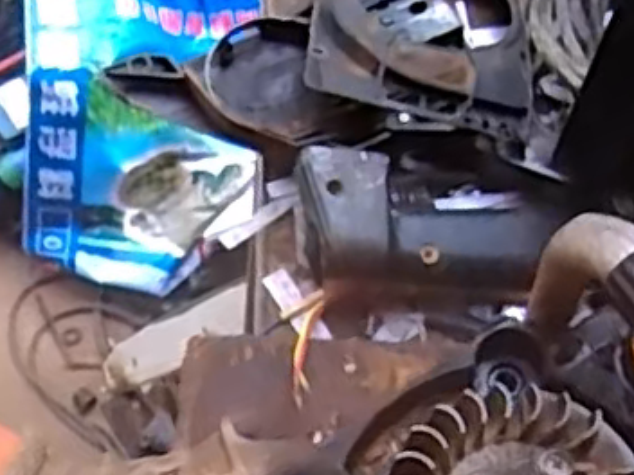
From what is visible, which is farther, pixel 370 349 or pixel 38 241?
pixel 38 241

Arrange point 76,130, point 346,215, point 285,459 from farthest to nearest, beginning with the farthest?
point 76,130, point 346,215, point 285,459

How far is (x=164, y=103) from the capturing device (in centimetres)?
57.9

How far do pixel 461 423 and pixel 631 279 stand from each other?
0.305 feet

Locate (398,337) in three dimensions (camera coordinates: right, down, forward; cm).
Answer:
(4.3, 5.2, 54.4)

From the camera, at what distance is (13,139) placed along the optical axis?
133.5cm

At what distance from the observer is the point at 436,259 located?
0.521 metres

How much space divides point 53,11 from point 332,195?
2.816 ft

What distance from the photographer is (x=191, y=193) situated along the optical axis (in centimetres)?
134.2

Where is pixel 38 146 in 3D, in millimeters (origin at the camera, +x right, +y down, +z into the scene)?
(-352, -115, 1303)

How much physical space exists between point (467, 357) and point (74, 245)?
40.70 inches

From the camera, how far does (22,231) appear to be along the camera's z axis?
4.477 ft

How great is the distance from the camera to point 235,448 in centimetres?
36.1

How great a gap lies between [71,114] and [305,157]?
81.9cm

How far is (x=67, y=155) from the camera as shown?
1315 millimetres

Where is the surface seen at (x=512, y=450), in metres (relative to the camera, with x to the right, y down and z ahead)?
(0.072, 0.079, 0.388)

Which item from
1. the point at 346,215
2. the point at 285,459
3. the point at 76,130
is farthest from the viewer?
the point at 76,130

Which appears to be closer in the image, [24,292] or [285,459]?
[285,459]

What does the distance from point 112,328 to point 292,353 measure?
89.9cm

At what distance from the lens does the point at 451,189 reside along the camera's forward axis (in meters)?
0.563

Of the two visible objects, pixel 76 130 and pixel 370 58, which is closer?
pixel 370 58

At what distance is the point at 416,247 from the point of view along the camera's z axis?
0.524 m

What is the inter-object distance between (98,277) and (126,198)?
0.386 feet
